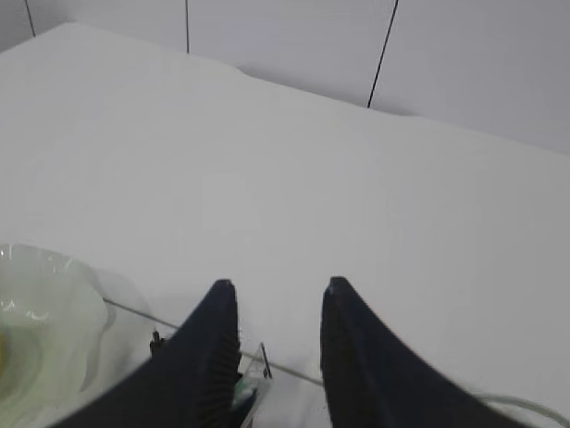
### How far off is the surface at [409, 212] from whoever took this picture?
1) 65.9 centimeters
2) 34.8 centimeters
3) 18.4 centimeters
1

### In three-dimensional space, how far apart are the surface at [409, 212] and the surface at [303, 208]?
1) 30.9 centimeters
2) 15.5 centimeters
2

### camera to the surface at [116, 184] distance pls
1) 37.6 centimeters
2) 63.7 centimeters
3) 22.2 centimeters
2

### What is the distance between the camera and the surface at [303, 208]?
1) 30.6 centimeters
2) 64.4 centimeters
2

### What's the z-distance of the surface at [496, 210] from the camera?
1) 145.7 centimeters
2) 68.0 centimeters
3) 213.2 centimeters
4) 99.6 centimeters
2

